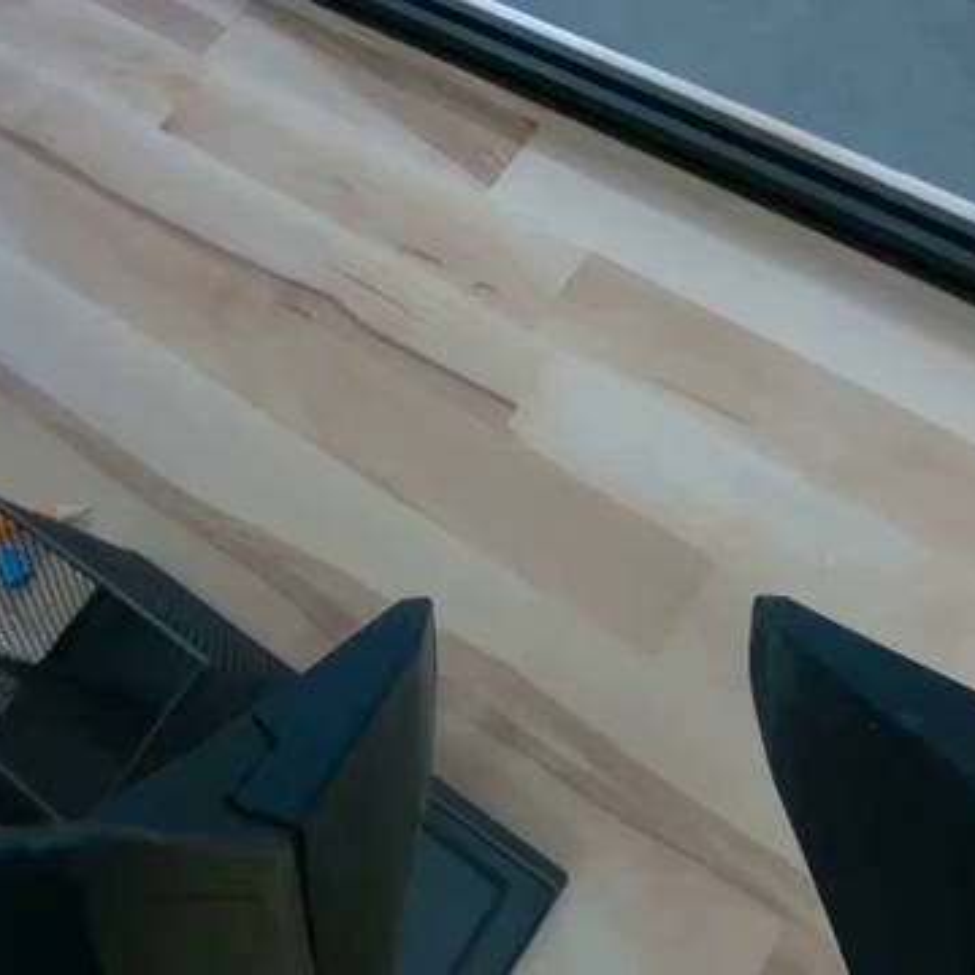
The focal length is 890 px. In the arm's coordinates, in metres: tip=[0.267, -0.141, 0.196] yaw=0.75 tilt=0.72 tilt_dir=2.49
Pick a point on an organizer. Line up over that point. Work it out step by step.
Organizer: pixel (23, 675)
Where the gripper would land: (646, 746)
Gap right in the picture: about -0.229 m
Gap up in the picture: about 0.024 m
Picture right, in the arm's axes = (cos(yaw), sin(yaw)) = (cos(0.75), sin(0.75)) = (0.732, 0.682)
Picture up, in the arm's axes = (-sin(yaw), cos(yaw)) = (-0.682, 0.732)
Move = gap right * picture right + gap up * picture up = -0.229 * (0.732, 0.682) + 0.024 * (-0.682, 0.732) = (-0.184, -0.139) m
Goal = tip + move = (0.267, -0.141) + (-0.184, -0.139) = (0.083, -0.280) m
Distance to move = sqrt((-0.184)^2 + (-0.139)^2) = 0.231 m
Lined up before moving (within 0.02 m)? 0.231 >= 0.02, so no
